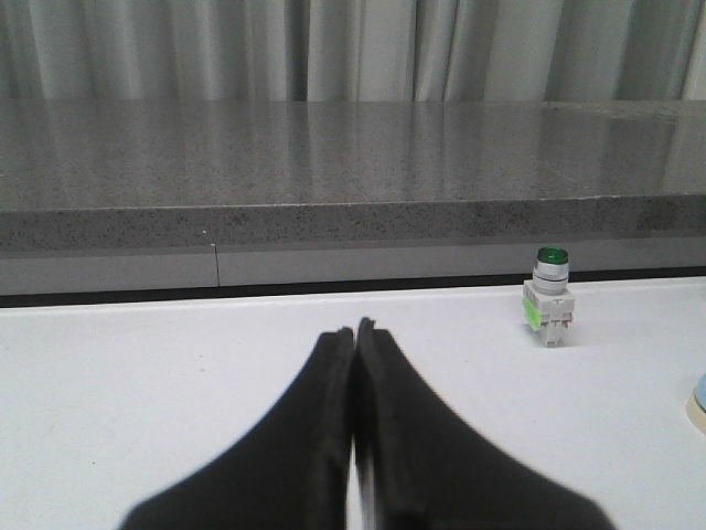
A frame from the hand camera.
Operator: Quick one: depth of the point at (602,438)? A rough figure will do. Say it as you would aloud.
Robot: three hundred sixty-four millimetres
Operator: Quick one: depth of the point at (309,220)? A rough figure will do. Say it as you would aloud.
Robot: five hundred five millimetres
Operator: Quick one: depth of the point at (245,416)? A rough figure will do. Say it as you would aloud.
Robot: three hundred seventy-eight millimetres
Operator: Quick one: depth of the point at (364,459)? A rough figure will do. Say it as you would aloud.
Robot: ninety-six millimetres
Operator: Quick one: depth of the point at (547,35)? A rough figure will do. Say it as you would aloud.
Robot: one thousand one hundred forty-two millimetres
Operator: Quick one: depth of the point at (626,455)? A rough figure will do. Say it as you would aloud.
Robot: three hundred fifty-one millimetres
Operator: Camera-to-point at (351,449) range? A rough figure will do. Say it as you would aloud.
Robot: ninety-six millimetres
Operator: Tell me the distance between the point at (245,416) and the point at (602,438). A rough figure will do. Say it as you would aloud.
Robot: two hundred forty-two millimetres
